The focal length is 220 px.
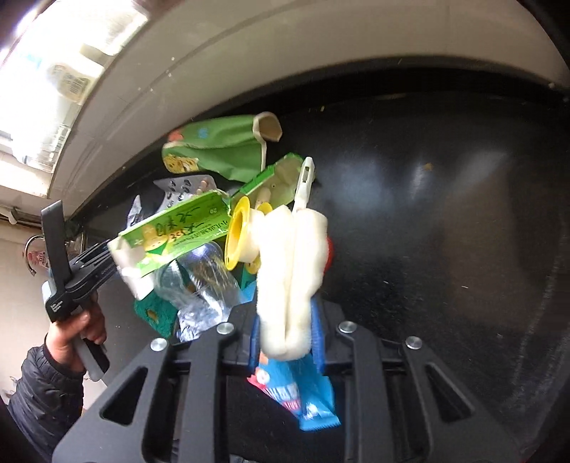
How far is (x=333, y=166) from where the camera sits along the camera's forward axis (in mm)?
183

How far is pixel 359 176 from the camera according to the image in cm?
17.2

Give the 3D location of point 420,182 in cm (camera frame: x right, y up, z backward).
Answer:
(10.9, 4.2, -14.9)

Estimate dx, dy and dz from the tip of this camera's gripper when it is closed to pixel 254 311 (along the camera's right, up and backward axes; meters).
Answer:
(-0.016, 0.000, 0.032)

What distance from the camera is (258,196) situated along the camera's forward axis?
6.88 inches

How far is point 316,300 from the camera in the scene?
10.4cm

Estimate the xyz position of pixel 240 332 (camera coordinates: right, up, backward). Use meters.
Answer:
(-0.019, -0.041, -0.082)

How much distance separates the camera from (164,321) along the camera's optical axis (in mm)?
196

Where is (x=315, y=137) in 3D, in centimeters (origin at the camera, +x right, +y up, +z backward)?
(2.8, 9.3, -19.5)

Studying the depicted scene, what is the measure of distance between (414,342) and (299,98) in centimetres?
21.6

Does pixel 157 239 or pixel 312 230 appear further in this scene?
pixel 157 239

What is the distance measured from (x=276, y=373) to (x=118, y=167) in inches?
16.09

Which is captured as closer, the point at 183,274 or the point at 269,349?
the point at 269,349

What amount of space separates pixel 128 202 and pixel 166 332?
0.274m

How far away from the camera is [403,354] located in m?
0.065

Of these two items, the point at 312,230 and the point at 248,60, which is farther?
the point at 248,60

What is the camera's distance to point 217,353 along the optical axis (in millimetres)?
65

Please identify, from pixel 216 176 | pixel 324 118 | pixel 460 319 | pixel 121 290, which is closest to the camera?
pixel 460 319

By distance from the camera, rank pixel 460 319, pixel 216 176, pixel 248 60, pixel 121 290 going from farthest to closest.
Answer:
1. pixel 121 290
2. pixel 216 176
3. pixel 248 60
4. pixel 460 319

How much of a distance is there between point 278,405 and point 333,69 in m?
0.321

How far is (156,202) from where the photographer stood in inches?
11.23

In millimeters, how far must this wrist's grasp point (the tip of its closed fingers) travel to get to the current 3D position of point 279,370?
66

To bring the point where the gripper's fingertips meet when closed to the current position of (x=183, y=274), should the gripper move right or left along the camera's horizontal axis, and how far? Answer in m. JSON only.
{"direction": "left", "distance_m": 0.085}

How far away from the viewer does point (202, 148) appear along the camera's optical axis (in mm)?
198

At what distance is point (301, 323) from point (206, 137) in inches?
7.37

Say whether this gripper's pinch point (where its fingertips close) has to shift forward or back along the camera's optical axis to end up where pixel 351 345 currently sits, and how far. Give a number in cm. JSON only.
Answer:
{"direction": "back", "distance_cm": 5.7}

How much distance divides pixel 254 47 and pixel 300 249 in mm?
174
